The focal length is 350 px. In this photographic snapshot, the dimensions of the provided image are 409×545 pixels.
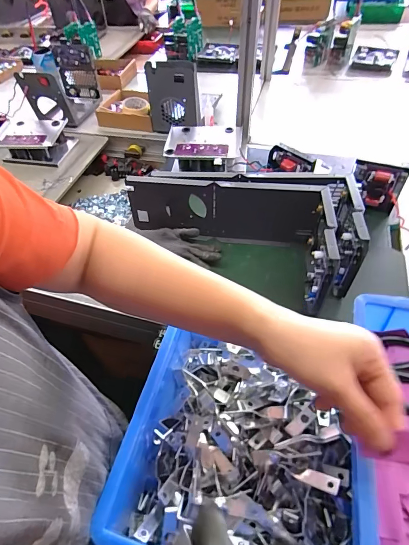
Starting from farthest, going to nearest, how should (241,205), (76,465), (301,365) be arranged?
(241,205) > (76,465) > (301,365)

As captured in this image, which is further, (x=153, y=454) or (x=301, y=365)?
(x=153, y=454)

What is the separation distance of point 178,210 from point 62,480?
0.571m

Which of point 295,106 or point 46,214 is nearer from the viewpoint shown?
point 46,214

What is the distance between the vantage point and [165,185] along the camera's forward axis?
2.218 feet

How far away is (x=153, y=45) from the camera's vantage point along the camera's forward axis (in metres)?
1.648

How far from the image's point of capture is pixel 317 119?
49.97 inches

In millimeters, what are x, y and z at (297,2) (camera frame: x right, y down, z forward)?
(450, -1372, 1742)

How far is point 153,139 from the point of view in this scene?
3.518ft

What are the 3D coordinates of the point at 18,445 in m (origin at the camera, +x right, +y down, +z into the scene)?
(-0.131, 0.118, 0.233)

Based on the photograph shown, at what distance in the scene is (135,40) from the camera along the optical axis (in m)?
1.782

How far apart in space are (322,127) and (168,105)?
58.8 cm

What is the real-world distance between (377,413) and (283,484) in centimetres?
22.3

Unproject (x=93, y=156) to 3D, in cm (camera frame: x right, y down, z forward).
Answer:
(-36.9, -37.9, 106.9)

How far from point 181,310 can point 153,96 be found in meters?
0.899

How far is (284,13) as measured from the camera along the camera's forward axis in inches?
69.57

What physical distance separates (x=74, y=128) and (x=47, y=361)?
3.415 ft

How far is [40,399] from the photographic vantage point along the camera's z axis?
0.257 metres

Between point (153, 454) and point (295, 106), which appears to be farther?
point (295, 106)

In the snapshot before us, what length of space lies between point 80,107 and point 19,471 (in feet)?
4.194

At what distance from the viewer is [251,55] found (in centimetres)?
87.6

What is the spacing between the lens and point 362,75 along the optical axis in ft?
4.347

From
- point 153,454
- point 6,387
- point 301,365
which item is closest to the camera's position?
point 6,387
